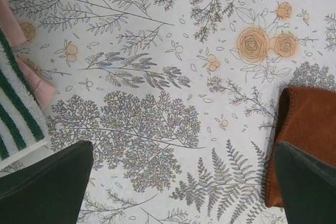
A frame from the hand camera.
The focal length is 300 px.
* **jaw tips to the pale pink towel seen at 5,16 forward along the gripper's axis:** 15 cm.
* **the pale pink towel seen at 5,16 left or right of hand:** Left.
